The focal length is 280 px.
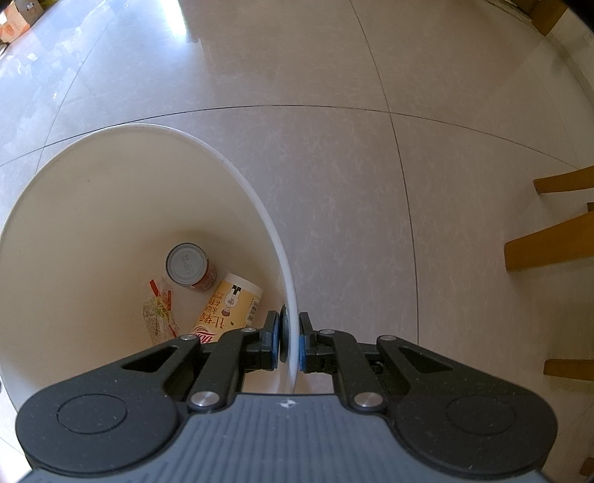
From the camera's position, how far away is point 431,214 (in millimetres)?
412

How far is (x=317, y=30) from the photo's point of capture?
0.484 metres

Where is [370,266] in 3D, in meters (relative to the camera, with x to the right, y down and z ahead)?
(0.097, 0.012, 0.395)

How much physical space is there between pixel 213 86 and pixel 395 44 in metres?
0.438

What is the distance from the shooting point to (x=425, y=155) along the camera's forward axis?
43.1 centimetres

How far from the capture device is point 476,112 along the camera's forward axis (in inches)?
18.19

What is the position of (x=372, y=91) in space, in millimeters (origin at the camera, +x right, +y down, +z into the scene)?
(135, -324, 455)

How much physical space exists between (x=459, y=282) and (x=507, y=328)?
0.144 metres

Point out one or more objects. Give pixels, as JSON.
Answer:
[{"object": "yellow paper cup", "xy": [230, 305]}, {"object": "clear wrapper", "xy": [160, 316]}, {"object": "can", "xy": [188, 266]}]

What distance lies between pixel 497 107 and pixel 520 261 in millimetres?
394

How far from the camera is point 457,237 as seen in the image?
1.338ft

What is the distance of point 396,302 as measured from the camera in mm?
388

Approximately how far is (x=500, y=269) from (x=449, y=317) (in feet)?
0.467

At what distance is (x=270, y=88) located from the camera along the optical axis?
1.469 ft

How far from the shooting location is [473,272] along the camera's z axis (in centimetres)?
40.0
